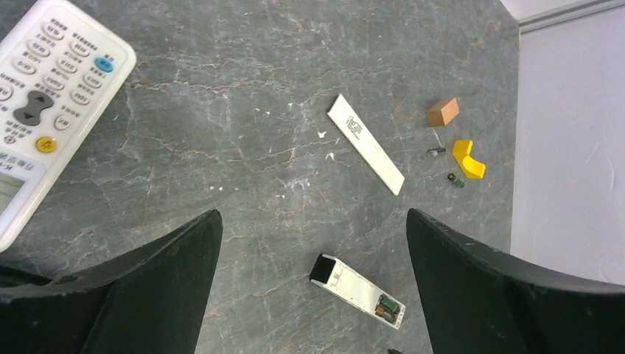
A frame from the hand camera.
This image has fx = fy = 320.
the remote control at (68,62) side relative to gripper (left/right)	left
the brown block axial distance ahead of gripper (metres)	0.27
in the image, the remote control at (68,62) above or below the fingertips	above
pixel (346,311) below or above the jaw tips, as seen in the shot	below
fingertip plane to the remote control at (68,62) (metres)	0.07
